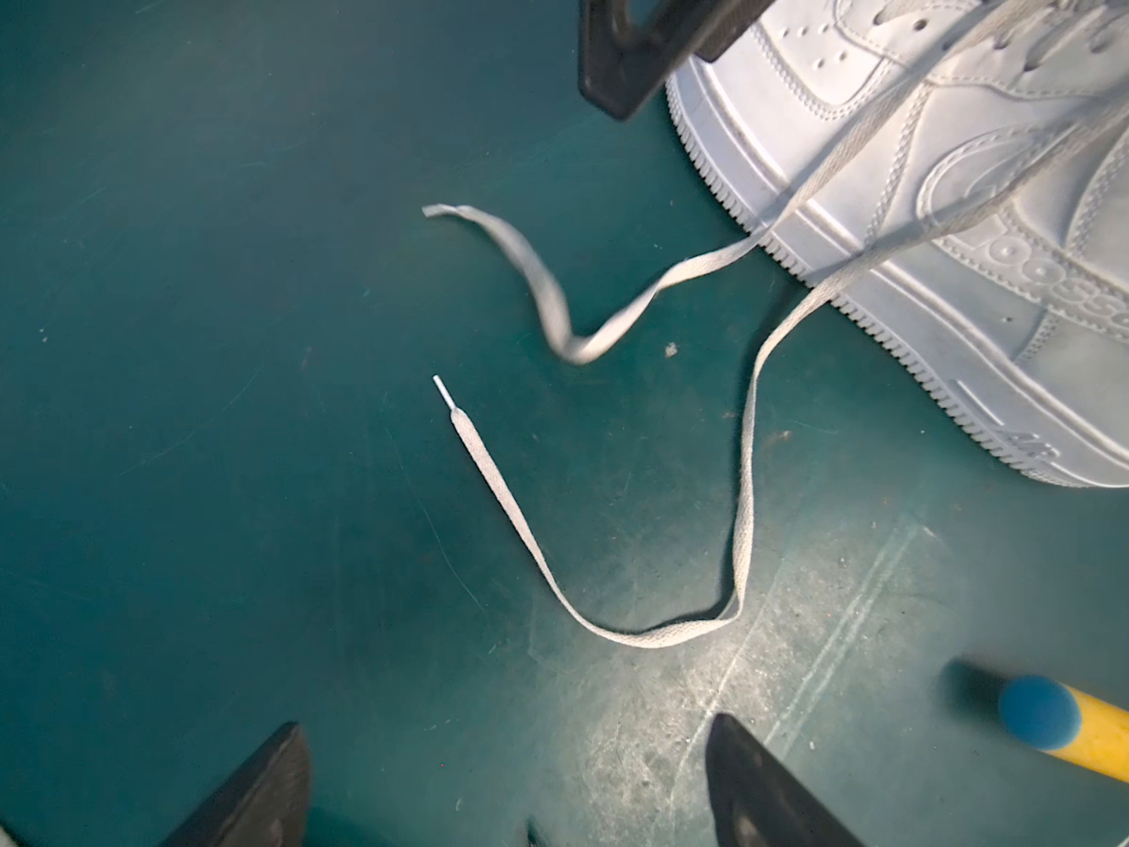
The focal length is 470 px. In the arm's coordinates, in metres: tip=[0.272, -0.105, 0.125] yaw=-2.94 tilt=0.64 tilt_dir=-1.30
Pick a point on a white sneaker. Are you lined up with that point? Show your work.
White sneaker: at (1031, 313)
Going straight down, the gripper lands at: (511, 640)
Offset right in the image ≈ 0.182 m
Offset up in the image ≈ 0.110 m
Image right, in the arm's axes = (cos(yaw), sin(yaw)) = (cos(-2.94), sin(-2.94)) = (-0.980, -0.200)
Image up, in the arm's axes = (-sin(yaw), cos(yaw)) = (0.200, -0.980)
Move = offset right × image right + offset up × image up = 0.182 × (-0.980, -0.200) + 0.110 × (0.200, -0.980) = (-0.156, -0.144) m
Target = tip + move = (0.272, -0.105) + (-0.156, -0.144) = (0.116, -0.249) m
Distance to move = √((-0.156)² + (-0.144)²) = 0.212 m
Lined up (within 0.02 m)? 0.212 ≥ 0.02, so no
